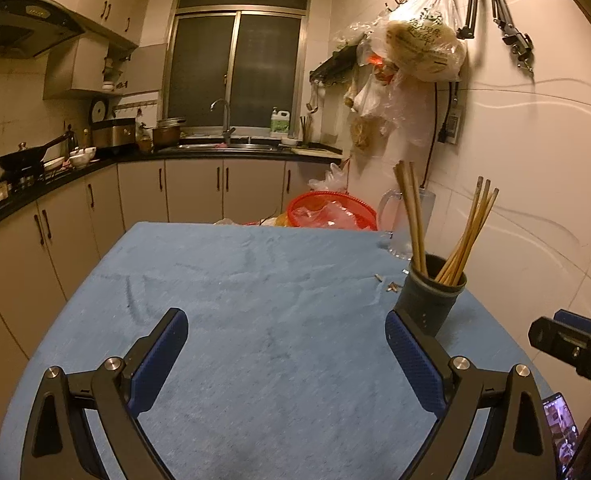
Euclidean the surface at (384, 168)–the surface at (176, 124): 56.8 in
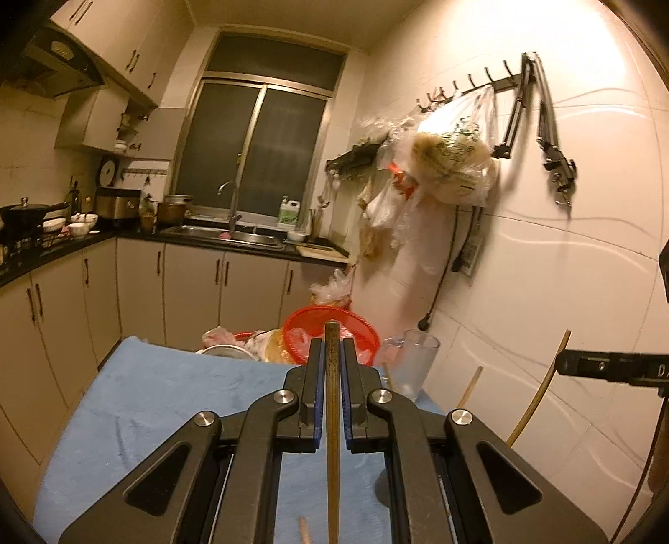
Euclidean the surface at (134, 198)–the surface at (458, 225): 63.2 in
